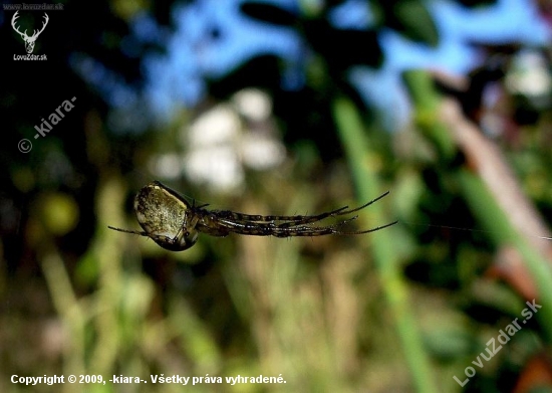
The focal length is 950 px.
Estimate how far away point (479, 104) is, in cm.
12.2
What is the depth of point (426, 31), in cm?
12.4
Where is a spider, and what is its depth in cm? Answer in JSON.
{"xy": [220, 223], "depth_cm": 8.3}
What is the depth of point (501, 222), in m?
0.109
